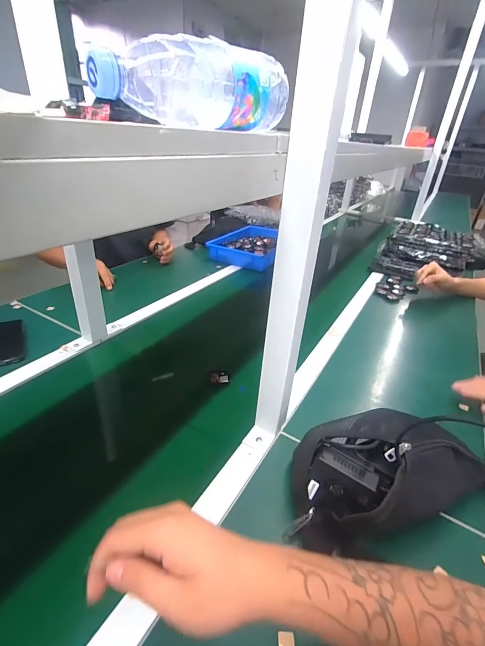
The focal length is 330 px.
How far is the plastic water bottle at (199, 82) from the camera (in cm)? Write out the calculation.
Edge pixels: (85, 73), (289, 89)
Actual span ~ 18.8 cm
Apparent span = sqrt((289 - 85)**2 + (89 - 73)**2) = 205 px
Depth = focal length * actual span / apparent span = 330 * 18.8 / 205 = 30.3 cm
